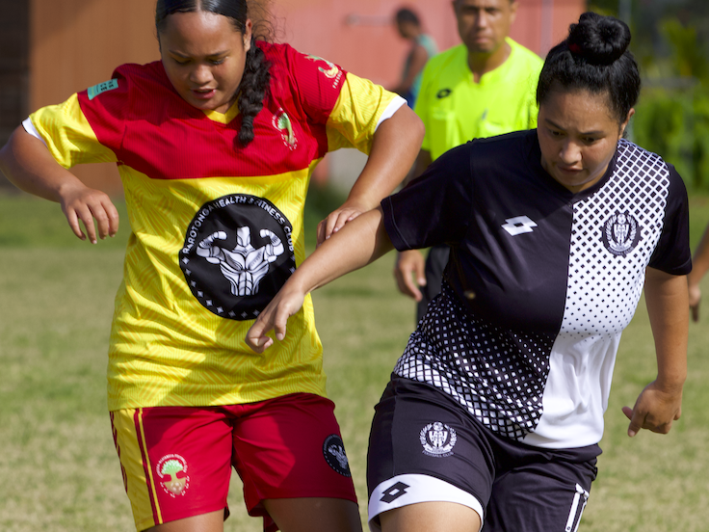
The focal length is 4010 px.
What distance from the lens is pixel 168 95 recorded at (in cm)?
893

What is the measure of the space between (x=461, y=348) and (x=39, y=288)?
24.8m

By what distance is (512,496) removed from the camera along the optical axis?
8.58 metres

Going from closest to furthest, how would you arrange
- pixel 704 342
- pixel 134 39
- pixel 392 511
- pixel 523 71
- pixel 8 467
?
1. pixel 392 511
2. pixel 523 71
3. pixel 8 467
4. pixel 704 342
5. pixel 134 39

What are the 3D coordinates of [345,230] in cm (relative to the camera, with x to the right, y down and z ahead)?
(-2, -8, 864)

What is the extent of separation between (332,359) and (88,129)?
1620cm

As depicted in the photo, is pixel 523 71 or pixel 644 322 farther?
pixel 644 322

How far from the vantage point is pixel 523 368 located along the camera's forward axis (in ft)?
28.4

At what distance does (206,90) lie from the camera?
8.64 m

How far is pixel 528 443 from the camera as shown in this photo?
867 cm

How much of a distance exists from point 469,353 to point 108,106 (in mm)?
991

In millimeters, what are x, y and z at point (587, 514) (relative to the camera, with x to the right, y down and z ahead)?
(984, 1049, 16949)

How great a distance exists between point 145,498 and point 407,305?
2313 cm

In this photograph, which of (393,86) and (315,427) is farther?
(393,86)

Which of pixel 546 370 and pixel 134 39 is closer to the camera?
pixel 546 370

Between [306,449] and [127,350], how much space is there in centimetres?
45

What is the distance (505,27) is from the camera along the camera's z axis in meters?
14.1

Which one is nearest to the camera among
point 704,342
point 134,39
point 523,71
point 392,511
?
point 392,511

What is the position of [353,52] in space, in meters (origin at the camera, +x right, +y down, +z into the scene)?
(-0.02, -2.41, 45.38)

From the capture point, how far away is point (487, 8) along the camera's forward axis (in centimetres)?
1391

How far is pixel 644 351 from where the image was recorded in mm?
27385

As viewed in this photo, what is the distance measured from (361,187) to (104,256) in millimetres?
29885

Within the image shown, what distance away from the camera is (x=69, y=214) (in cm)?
830
